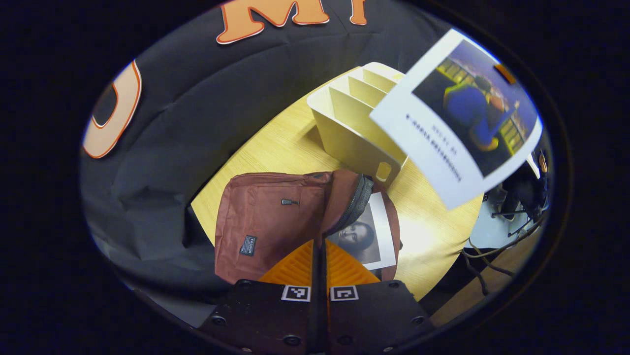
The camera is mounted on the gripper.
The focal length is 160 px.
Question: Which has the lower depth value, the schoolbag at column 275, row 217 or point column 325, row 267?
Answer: point column 325, row 267

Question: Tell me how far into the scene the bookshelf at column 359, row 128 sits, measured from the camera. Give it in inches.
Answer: about 15.5 in

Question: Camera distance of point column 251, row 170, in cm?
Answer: about 45.3 cm

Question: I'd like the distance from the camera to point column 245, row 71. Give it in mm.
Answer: about 280 mm

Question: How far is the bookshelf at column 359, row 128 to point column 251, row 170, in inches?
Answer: about 13.5 in

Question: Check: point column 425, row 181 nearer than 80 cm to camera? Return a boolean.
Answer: true

